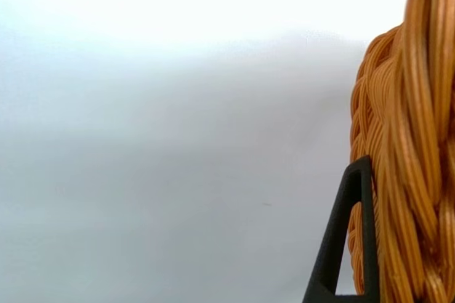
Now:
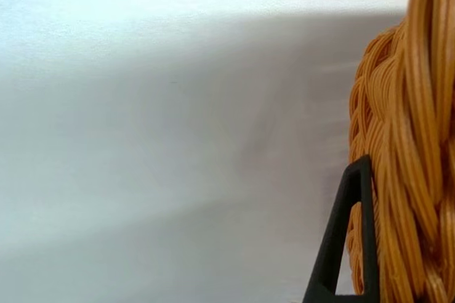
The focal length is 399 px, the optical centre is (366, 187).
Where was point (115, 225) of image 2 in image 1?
[177, 96]
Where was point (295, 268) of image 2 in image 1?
[267, 168]
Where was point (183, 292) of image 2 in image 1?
[199, 155]
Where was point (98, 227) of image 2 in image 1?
[168, 93]
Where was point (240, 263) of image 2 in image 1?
[236, 151]
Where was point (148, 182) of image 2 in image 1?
[203, 78]
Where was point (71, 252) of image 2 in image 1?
[149, 102]
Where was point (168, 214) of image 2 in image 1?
[207, 101]
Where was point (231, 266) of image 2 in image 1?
[230, 150]
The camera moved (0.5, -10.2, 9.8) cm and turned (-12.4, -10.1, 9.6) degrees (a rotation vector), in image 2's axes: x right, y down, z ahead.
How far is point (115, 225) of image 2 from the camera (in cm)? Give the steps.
Same point in image 1: (177, 96)
Lens distortion: small
Corrected for the turn = (177, 96) rotated by (12.4, 10.1, -9.6) degrees = (229, 37)
Shift in y = 37 − 225 = -188 px
Pixels from centre = 37 − 187 = -150 px
Depth = (focal length × move down − pixels from centre × move ahead) ÷ shift = (399 × (-10.2) − (-150) × 9.8) ÷ (-188) = (-4069.8 − (-1470)) ÷ (-188) = -2599.8 ÷ (-188) = 13.8 cm
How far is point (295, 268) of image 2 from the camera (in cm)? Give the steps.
Same point in image 1: (267, 168)
Lens distortion: small
Corrected for the turn = (267, 168) rotated by (12.4, 10.1, -9.6) degrees = (328, 92)
Shift in y = 92 − 268 = -176 px
Pixels from centre = 92 − 187 = -95 px
Depth = (focal length × move down − pixels from centre × move ahead) ÷ shift = (399 × (-10.2) − (-95) × 9.8) ÷ (-176) = (-4069.8 − (-931)) ÷ (-176) = -3138.8 ÷ (-176) = 17.8 cm
